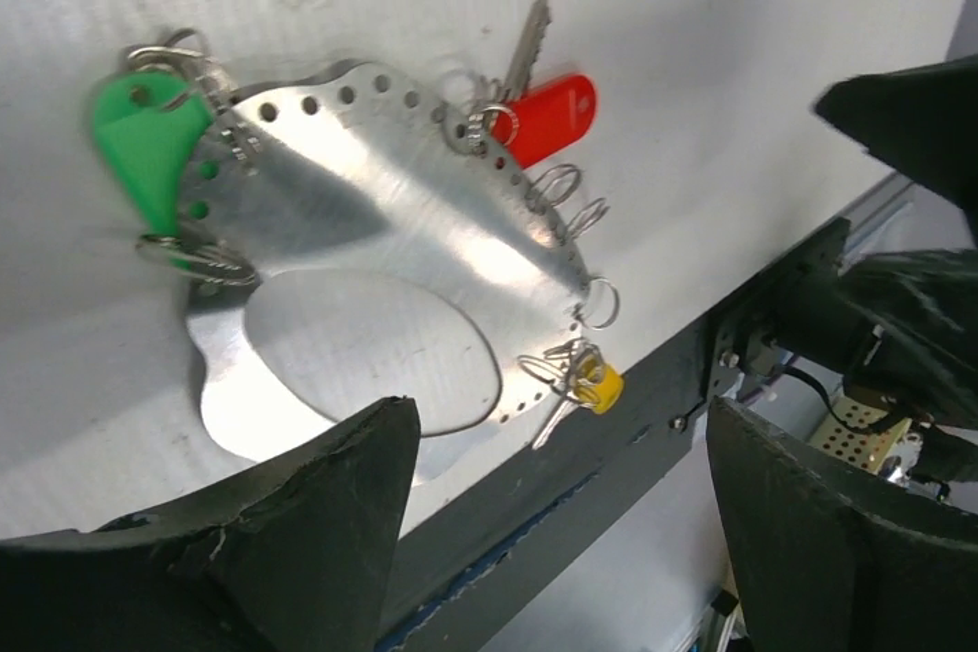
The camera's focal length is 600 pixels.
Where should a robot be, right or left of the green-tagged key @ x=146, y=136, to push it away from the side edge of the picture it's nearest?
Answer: left
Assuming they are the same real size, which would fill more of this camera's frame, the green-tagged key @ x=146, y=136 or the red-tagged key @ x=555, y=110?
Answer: the green-tagged key
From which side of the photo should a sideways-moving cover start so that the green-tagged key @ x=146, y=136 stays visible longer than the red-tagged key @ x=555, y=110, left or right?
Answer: right
